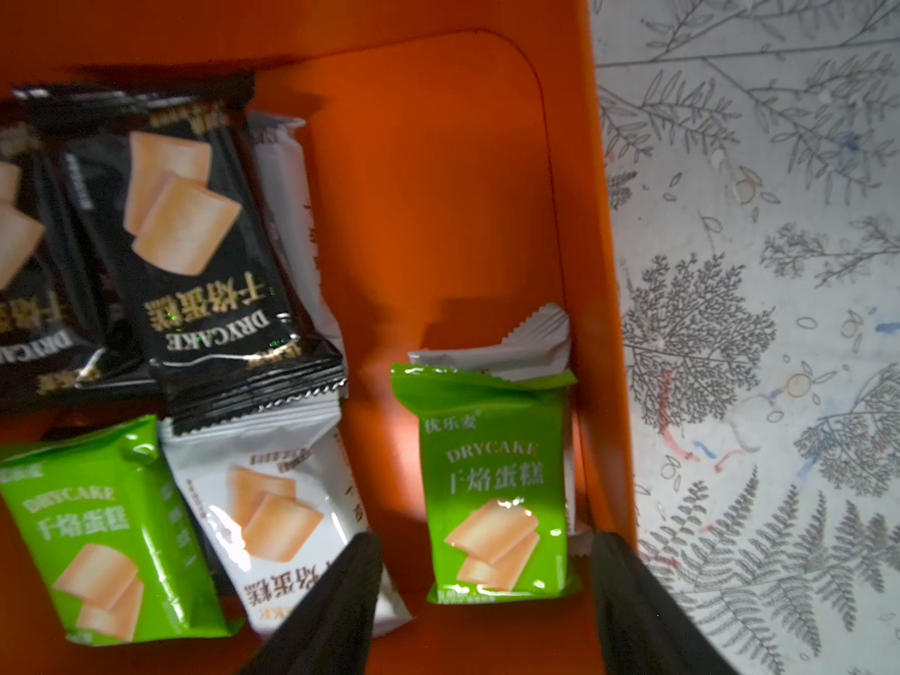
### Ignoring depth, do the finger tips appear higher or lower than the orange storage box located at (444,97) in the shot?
lower

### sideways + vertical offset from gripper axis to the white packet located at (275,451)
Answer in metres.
0.062 left and 0.010 up

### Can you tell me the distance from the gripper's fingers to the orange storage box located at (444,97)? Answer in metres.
0.126

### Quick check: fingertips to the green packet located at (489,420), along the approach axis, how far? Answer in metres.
0.028

